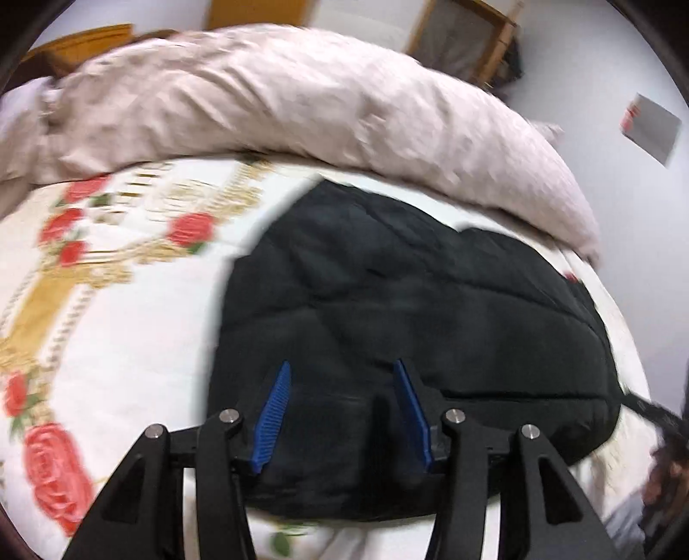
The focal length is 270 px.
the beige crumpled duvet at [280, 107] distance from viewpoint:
341mm
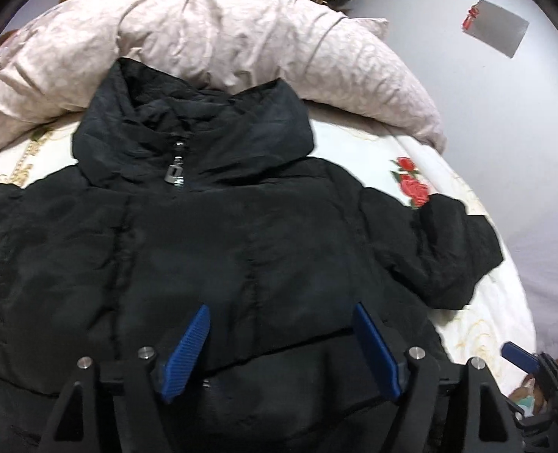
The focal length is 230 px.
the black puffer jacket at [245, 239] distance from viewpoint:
188mm
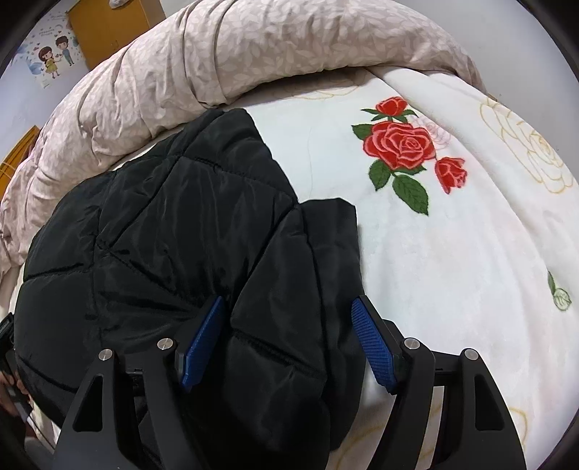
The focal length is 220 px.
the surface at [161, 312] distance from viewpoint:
127mm
